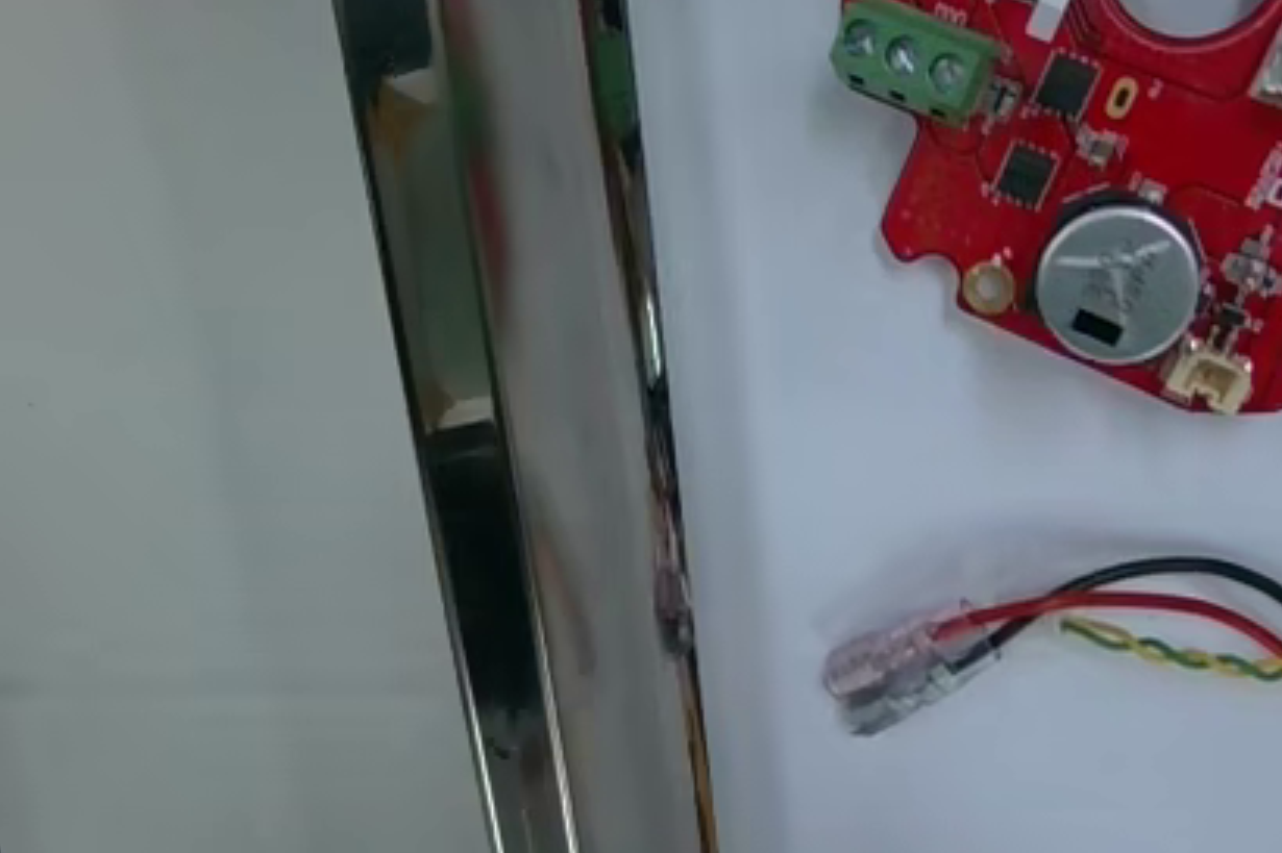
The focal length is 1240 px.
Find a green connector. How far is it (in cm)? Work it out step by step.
Location: (886, 51)
Edge pixels: (839, 30), (982, 87)
Apparent span = sqrt((982 - 839)^2 + (87 - 30)^2) = 154 px
True span ≈ 1.6 cm
Distance = focal length * true span / apparent span = 1240 * 1.6 / 154 = 12.9 cm
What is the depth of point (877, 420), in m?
0.158
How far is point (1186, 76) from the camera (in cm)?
13.3
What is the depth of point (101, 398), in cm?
17.6
